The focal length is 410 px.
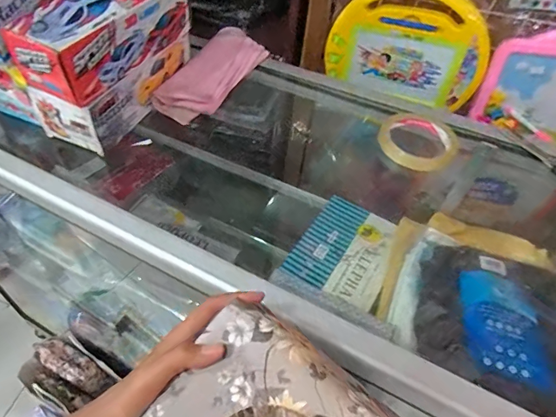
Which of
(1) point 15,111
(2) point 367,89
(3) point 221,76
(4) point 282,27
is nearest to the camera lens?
(1) point 15,111

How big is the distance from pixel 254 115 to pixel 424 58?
45.4 centimetres

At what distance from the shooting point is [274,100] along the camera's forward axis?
112.2 centimetres

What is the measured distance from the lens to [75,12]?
1.348ft

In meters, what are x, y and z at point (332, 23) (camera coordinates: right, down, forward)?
(0.101, -0.361, 0.802)

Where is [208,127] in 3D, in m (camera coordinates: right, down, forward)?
(-0.191, -0.219, 1.075)

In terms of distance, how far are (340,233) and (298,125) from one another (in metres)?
0.424

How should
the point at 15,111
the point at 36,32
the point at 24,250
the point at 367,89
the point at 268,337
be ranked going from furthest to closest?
the point at 367,89, the point at 24,250, the point at 15,111, the point at 36,32, the point at 268,337

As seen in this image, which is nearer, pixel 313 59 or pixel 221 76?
pixel 221 76

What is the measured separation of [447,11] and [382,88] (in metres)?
0.172

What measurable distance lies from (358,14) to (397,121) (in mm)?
322

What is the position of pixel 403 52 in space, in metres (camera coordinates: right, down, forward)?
(0.227, -0.289, 0.780)

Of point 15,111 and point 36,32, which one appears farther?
point 15,111

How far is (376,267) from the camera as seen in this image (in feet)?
2.205

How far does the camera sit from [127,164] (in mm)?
732

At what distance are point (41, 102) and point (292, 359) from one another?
39.6cm

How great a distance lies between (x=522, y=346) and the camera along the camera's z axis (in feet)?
1.708

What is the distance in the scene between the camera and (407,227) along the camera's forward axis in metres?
0.685

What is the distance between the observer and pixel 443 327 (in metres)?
0.532

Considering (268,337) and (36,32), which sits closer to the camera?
(268,337)

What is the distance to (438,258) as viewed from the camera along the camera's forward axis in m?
0.607

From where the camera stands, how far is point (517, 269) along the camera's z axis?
61.7 cm

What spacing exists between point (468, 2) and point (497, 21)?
5.6cm
